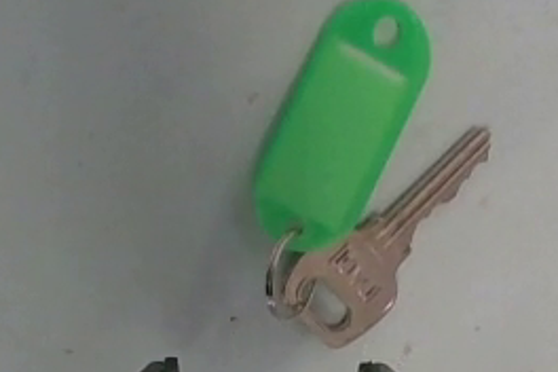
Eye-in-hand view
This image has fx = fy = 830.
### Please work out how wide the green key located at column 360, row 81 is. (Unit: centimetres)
~2.2 centimetres

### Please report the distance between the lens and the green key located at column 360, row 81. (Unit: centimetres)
~15.1 centimetres

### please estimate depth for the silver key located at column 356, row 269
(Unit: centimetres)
~16.7 centimetres

